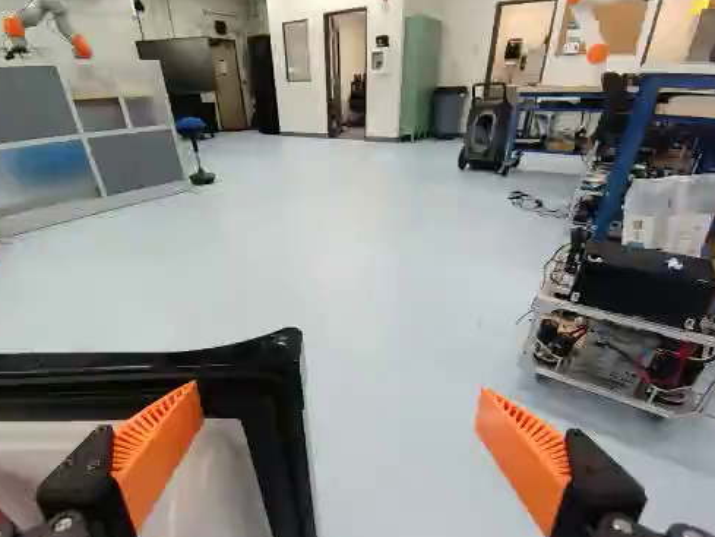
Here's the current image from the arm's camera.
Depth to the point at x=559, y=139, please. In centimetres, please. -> 425.6 centimetres
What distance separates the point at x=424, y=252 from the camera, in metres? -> 2.415 metres
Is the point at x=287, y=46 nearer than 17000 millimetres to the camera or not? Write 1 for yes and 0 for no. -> 1
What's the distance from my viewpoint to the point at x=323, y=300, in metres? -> 1.839 metres
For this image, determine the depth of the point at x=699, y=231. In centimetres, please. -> 110.0 centimetres
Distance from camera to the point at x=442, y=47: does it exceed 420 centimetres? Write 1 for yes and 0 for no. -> 1
